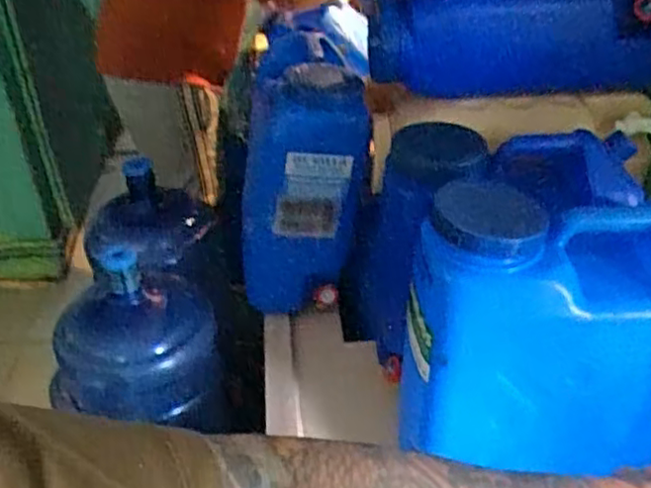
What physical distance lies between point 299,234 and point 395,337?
0.234m

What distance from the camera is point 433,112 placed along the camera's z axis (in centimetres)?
97.6

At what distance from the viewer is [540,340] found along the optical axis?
2.393ft

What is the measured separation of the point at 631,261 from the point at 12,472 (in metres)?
0.660

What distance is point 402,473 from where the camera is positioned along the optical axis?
13.67 inches

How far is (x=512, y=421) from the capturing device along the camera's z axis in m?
0.780

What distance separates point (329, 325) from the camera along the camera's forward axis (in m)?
1.133

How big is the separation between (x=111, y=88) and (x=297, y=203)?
1.922 feet

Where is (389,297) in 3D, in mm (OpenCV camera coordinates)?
(102, 86, 1081)

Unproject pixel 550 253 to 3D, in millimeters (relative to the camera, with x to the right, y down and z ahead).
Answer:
(235, 10, 707)

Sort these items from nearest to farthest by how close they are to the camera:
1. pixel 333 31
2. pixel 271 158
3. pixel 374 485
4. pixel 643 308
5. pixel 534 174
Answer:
pixel 374 485, pixel 643 308, pixel 534 174, pixel 271 158, pixel 333 31

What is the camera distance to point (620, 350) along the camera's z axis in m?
0.733

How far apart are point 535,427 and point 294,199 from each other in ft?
1.545

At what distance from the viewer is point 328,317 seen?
1.128 m

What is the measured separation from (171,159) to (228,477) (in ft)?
3.816

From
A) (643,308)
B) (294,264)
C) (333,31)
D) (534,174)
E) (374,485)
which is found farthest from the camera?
(333,31)

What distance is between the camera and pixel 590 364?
74.2 cm

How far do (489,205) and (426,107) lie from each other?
0.170 meters

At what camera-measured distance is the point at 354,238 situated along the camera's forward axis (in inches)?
41.44

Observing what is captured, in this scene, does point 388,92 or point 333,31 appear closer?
point 388,92

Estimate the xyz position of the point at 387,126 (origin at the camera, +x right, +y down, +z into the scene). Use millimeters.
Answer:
(92, -175, 1007)

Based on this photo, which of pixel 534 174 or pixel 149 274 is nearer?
pixel 534 174

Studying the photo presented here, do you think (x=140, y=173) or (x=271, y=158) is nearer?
(x=271, y=158)
